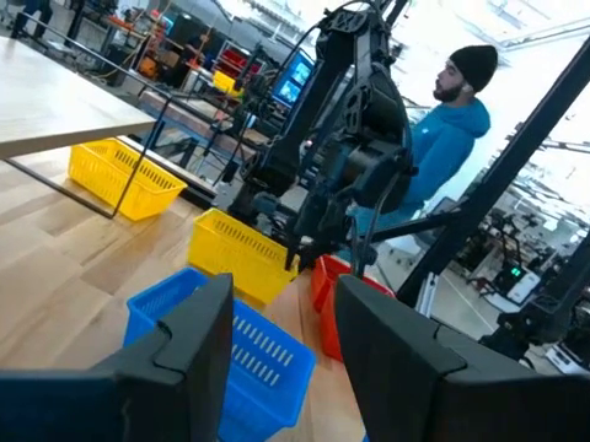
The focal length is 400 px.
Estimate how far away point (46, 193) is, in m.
0.51
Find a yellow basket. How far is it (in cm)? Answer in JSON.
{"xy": [231, 249], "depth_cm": 54.3}
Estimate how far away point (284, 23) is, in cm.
362.1
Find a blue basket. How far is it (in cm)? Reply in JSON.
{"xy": [272, 364], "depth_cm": 39.8}
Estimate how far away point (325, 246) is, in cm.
58.5
